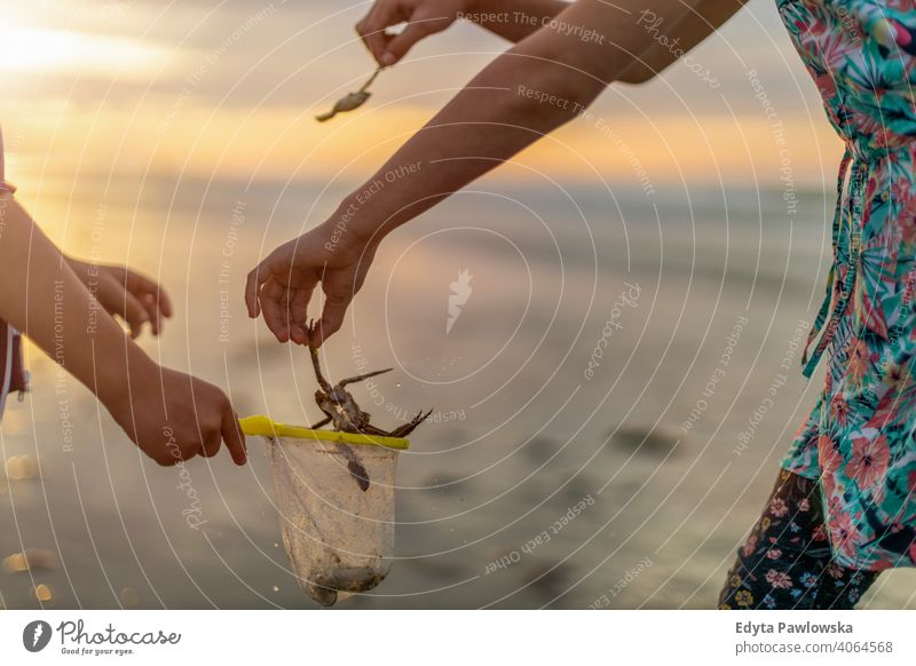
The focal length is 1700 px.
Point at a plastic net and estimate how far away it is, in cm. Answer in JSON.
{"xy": [334, 509], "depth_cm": 166.4}
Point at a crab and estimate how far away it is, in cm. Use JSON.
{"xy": [352, 413], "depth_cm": 165.9}
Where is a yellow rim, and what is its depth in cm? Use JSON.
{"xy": [309, 434], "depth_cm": 161.3}
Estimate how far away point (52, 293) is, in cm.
167.7
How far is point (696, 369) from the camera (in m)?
2.025
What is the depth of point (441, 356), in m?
1.901
